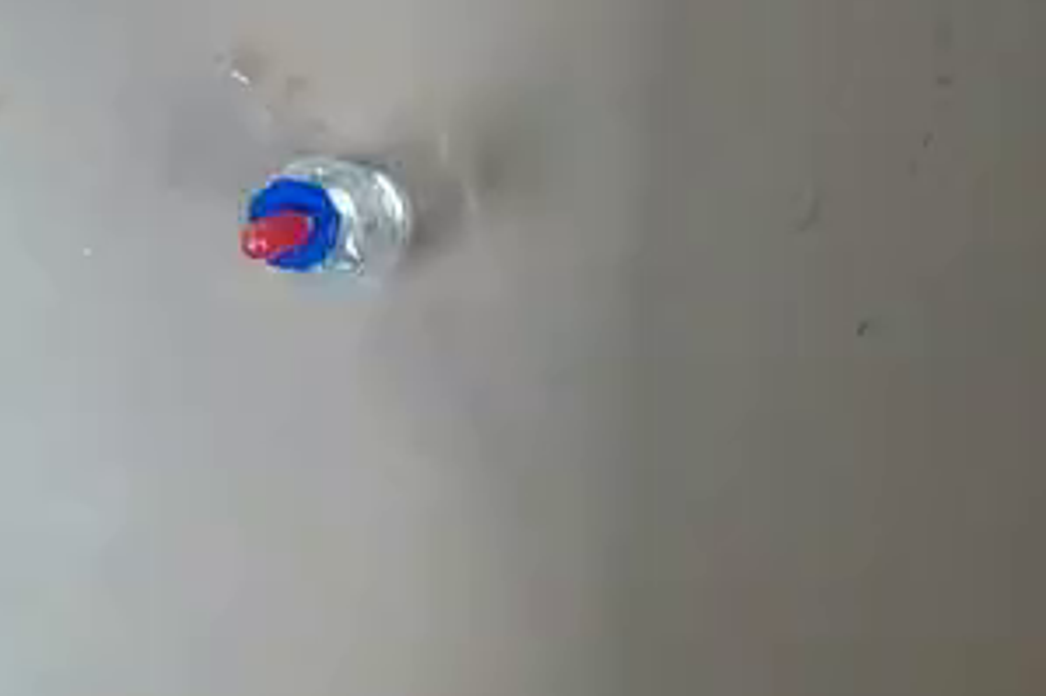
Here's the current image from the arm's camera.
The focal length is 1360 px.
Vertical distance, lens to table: 24.6 in
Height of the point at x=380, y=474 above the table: 0.0 in
